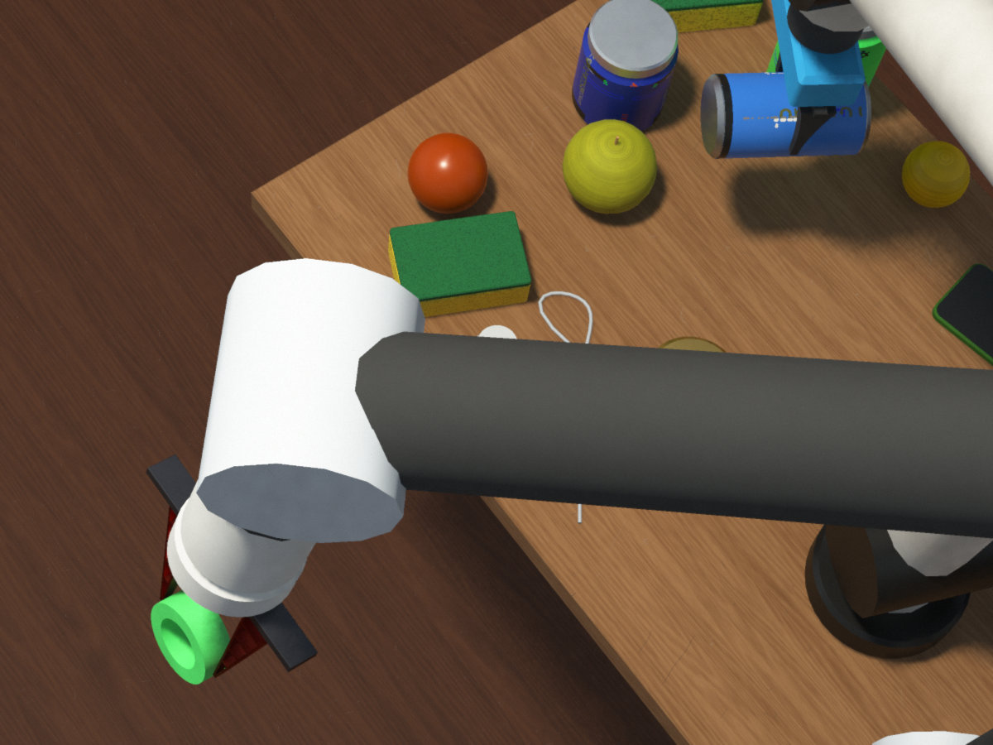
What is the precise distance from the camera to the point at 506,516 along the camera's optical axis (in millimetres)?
1617

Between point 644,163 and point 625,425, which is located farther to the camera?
point 644,163

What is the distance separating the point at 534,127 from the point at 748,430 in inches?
36.25

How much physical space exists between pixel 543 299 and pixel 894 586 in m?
0.391

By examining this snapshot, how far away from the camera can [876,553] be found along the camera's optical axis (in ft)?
4.825

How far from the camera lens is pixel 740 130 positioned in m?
1.577

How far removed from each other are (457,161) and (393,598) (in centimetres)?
91.8

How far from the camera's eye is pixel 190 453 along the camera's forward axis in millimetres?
2523

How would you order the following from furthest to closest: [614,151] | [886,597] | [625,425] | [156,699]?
[156,699] → [614,151] → [886,597] → [625,425]

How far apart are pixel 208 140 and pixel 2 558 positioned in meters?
0.629

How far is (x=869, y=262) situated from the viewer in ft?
5.698

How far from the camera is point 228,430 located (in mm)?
916

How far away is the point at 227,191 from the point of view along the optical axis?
8.809 feet

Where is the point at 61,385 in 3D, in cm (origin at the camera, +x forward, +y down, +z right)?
(254.7, 1.6, -54.0)

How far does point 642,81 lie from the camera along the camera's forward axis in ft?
5.556

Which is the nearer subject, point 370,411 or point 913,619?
point 370,411

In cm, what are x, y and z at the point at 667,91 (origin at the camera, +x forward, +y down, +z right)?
(174.9, -24.0, 14.6)
